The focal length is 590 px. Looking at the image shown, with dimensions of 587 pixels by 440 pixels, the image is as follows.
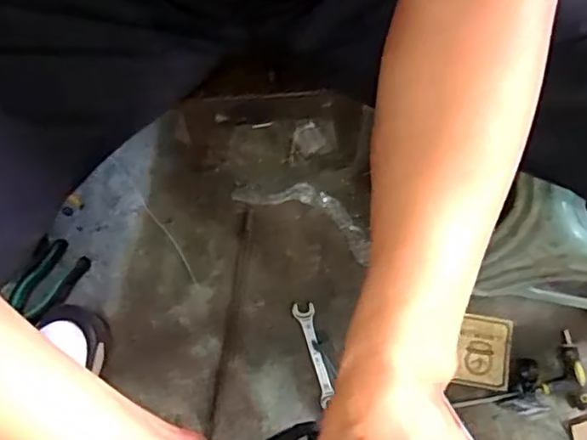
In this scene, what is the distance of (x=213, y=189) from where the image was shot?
2.729 feet

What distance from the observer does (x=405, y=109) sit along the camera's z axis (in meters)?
0.332

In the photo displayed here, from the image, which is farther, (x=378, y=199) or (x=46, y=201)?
(x=46, y=201)

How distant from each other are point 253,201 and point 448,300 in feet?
1.743

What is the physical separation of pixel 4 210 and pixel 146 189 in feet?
1.472

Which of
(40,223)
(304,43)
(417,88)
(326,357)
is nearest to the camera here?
(417,88)

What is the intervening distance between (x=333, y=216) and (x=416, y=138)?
509 millimetres

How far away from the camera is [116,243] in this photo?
2.725 ft

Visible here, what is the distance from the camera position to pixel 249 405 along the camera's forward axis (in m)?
0.790

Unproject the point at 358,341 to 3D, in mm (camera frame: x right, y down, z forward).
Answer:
(32, 60, 293)

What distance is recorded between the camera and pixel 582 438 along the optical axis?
2.509 ft

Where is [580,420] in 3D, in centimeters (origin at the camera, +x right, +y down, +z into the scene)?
(37.4, 26.1, 77.3)

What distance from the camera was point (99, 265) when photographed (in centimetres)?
81.6

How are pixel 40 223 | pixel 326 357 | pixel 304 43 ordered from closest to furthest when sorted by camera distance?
pixel 40 223 < pixel 304 43 < pixel 326 357

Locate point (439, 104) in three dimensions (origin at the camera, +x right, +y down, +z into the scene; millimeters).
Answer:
(77, -61, 313)

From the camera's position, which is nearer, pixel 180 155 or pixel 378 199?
pixel 378 199

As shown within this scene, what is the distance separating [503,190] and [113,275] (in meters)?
0.623

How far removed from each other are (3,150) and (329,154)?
1.721 feet

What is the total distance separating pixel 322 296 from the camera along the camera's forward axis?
0.801 m

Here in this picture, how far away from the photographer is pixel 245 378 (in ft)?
2.615

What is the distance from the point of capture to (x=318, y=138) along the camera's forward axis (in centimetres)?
84.3

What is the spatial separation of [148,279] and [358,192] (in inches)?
12.43

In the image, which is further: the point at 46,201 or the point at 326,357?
the point at 326,357
